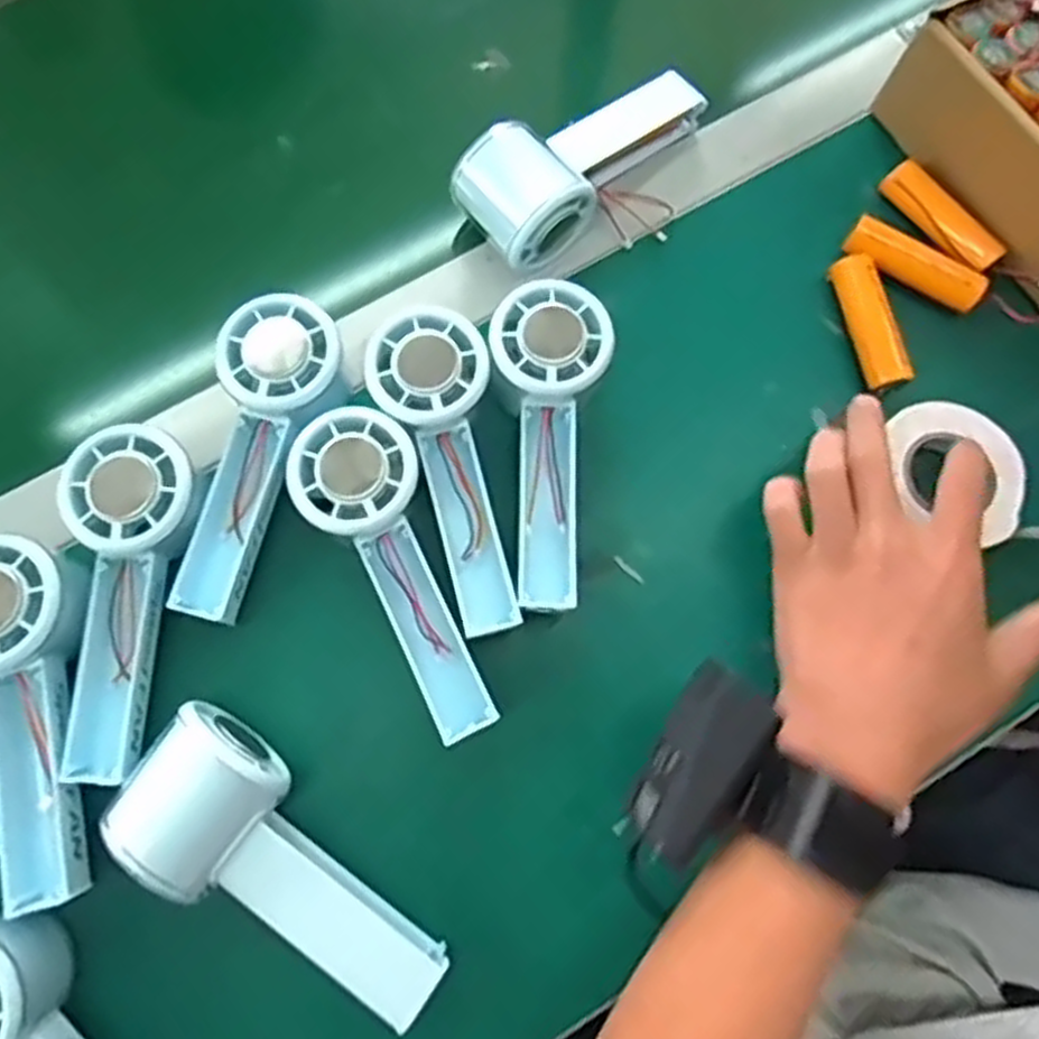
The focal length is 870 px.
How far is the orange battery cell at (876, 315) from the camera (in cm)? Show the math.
Edges: (845, 254), (891, 388)
True span: about 7.3 cm
Apparent span = sqrt((891 - 845)^2 + (388 - 254)^2) = 142 px
Distance from the camera = focal length * true span / apparent span = 870 * 7.3 / 142 = 44.7 cm
